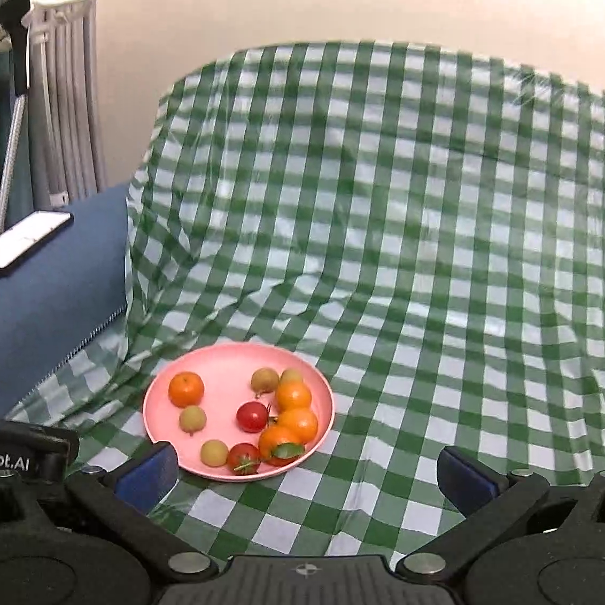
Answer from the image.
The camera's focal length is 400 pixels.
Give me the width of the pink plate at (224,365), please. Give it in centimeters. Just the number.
19.5

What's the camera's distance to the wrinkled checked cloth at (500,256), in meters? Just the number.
0.593

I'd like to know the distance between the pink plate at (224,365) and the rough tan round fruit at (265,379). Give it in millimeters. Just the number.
59

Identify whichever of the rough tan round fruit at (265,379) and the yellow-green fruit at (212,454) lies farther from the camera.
rough tan round fruit

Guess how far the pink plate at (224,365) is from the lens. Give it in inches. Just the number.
18.3

